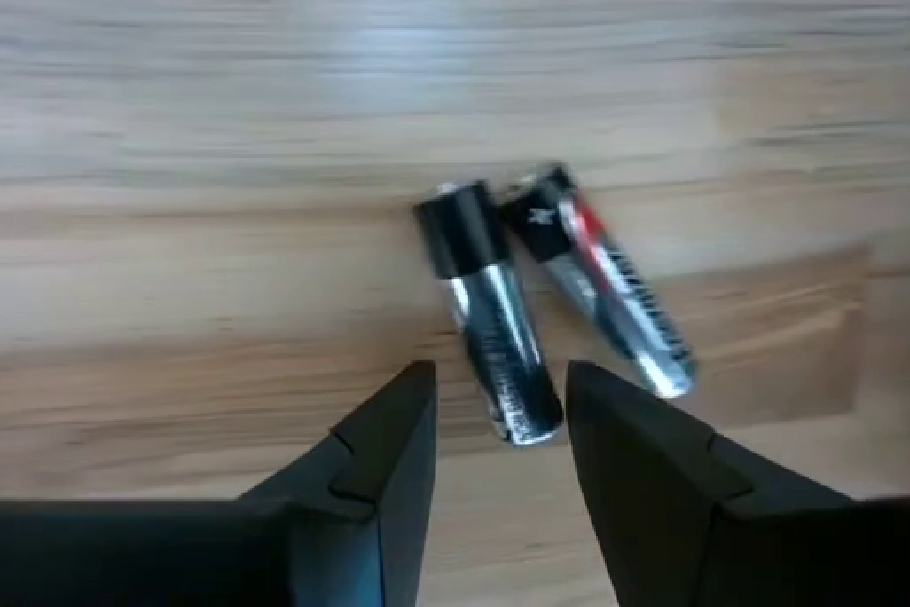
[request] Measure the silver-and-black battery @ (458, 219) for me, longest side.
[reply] 1.9 inches.
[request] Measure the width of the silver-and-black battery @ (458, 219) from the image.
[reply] 0.5 inches.
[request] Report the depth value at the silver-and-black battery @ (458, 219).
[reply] 3.8 inches.
